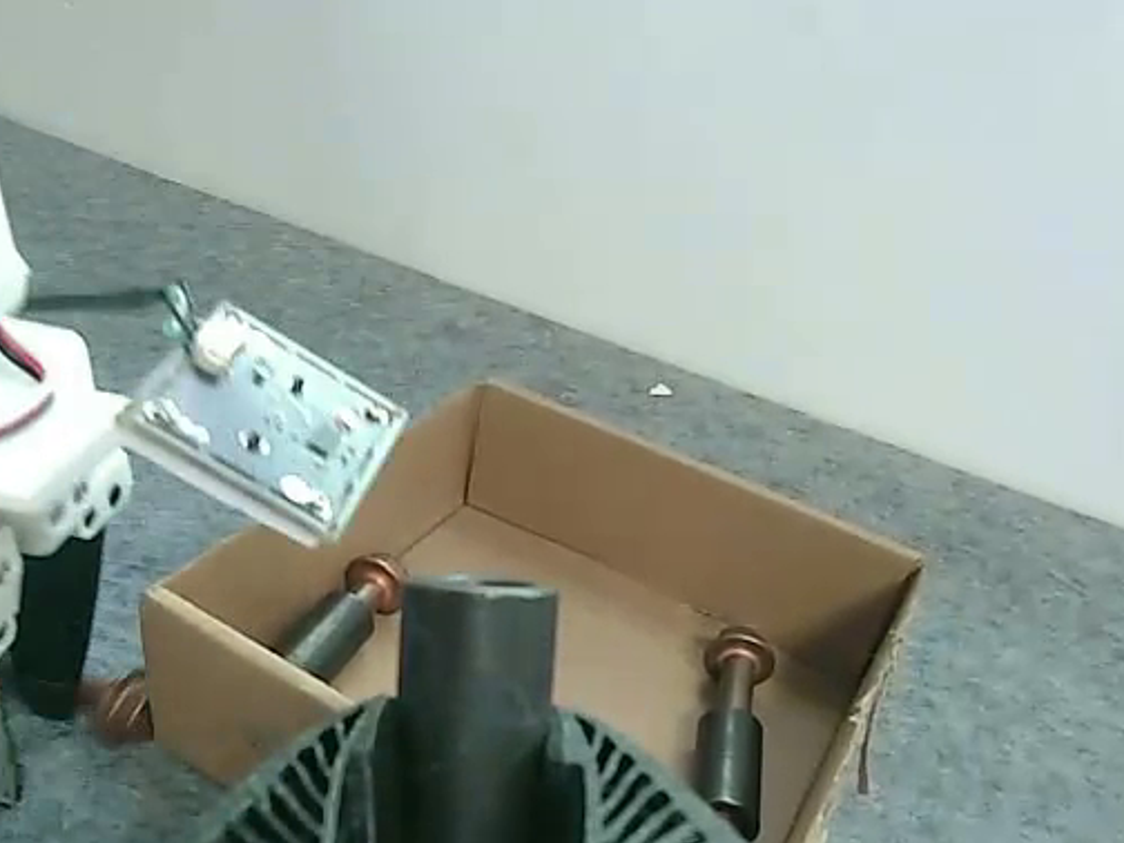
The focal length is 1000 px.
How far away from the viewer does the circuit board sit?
171 mm
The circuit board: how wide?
40 mm
